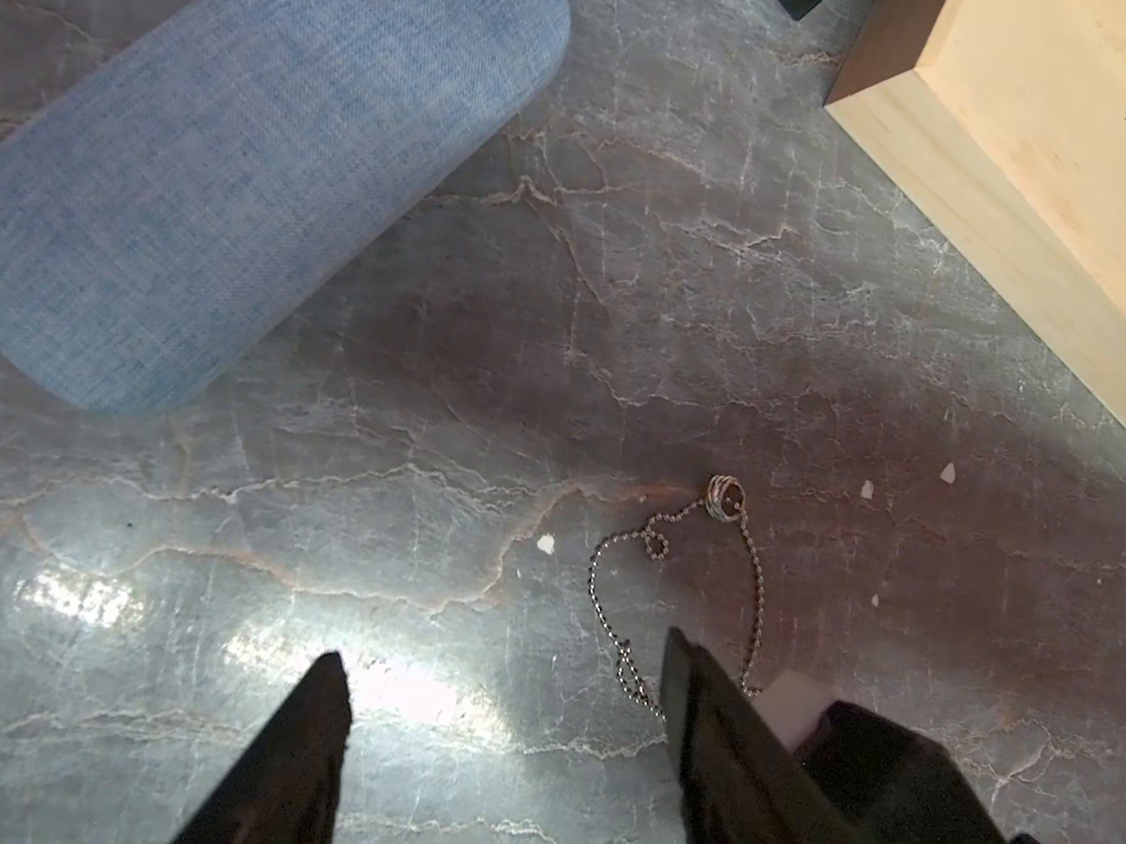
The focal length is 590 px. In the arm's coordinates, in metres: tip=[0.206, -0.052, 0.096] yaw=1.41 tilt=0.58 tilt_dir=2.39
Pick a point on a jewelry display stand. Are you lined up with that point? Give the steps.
Jewelry display stand: at (1083, 122)
Going straight down, the gripper lands at: (411, 523)
Gap right in the image ≈ 0.324 m
Gap up in the image ≈ 0.152 m
Image right, in the arm's axes = (cos(yaw), sin(yaw)) = (cos(1.41), sin(1.41)) = (0.160, 0.987)
Image up, in the arm's axes = (-sin(yaw), cos(yaw)) = (-0.987, 0.160)
Move = gap right · image right + gap up · image up = 0.324 · (0.160, 0.987) + 0.152 · (-0.987, 0.160) = (-0.098, 0.344) m
New position = tip + move = (0.206, -0.052) + (-0.098, 0.344) = (0.108, 0.292) m
Distance to move = √((-0.098)² + 0.344²) = 0.358 m
Lined up (within 0.02 m)? 0.358 ≥ 0.02, so no
